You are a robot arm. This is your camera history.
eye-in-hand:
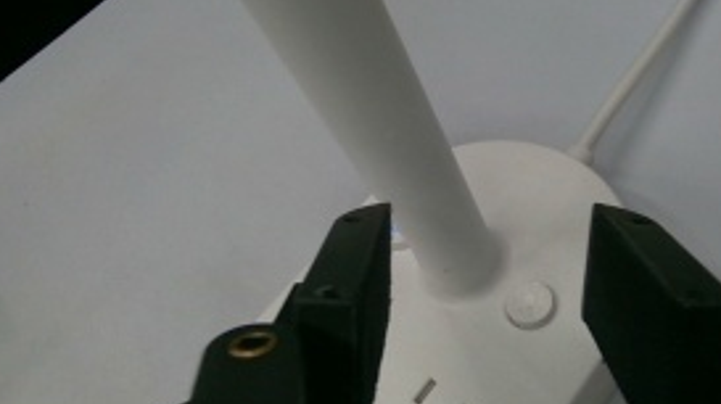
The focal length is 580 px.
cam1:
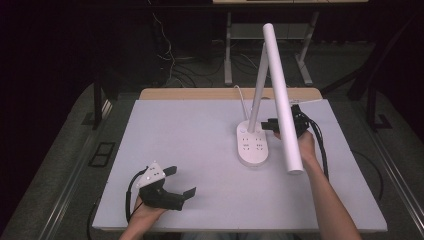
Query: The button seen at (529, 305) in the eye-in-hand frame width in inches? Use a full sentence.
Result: Side to side, the width of the button seen at (529, 305) in the eye-in-hand frame is about 0.5 inches.
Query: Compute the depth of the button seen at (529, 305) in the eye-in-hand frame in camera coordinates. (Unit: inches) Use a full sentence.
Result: The range from the camera to the button seen at (529, 305) in the eye-in-hand frame is 6.3 inches.
